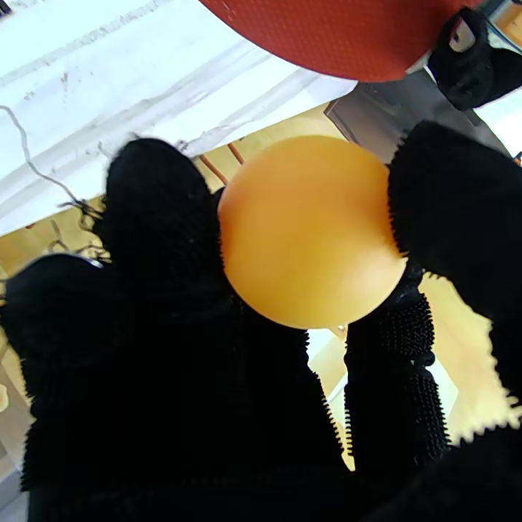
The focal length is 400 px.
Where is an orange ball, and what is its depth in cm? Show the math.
Pixel: (315, 263)
Endpoints: (290, 138), (326, 326)
Size in the image = √((326 − 290)² + (326 − 138)²) = 191 px
True size ≈ 4.6 cm
Depth = focal length × true size ÷ size in the image = 400 × 4.6 ÷ 191 = 9.6 cm
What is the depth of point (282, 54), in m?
0.171
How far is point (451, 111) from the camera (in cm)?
110.3
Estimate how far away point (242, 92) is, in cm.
51.9
